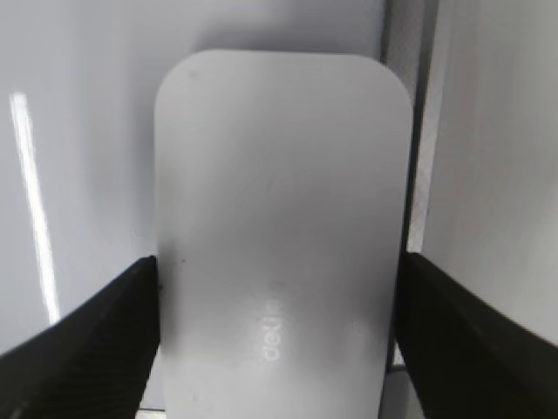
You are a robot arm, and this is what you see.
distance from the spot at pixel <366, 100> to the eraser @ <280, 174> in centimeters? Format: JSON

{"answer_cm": 2.7}

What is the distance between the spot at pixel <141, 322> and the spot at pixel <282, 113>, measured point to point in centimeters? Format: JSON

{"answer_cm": 6.0}

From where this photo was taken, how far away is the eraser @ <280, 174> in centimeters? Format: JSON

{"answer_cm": 10.4}

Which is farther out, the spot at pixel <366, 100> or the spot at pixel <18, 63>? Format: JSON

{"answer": "spot at pixel <18, 63>"}

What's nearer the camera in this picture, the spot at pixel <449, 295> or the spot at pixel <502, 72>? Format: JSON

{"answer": "spot at pixel <449, 295>"}

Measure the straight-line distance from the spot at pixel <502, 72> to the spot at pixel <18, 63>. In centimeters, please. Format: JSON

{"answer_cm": 15.5}

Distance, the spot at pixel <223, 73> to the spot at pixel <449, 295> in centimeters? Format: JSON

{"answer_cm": 7.1}

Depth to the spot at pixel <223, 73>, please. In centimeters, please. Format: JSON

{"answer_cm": 10.0}

